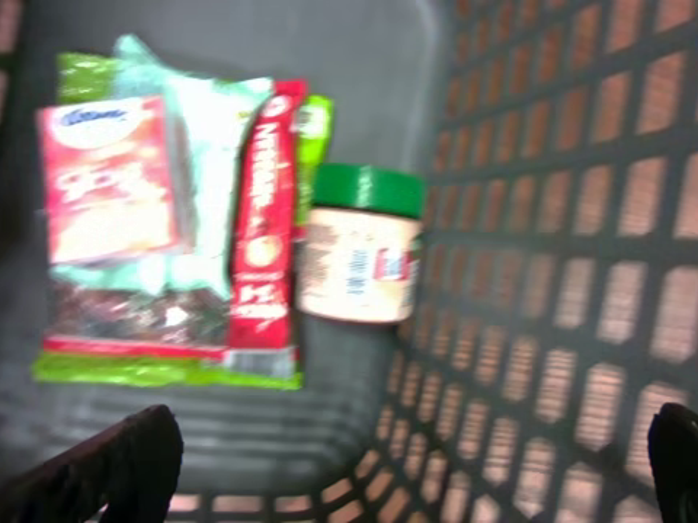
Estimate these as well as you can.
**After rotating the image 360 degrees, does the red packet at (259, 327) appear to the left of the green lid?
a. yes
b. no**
a

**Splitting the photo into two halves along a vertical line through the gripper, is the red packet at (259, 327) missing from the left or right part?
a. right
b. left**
a

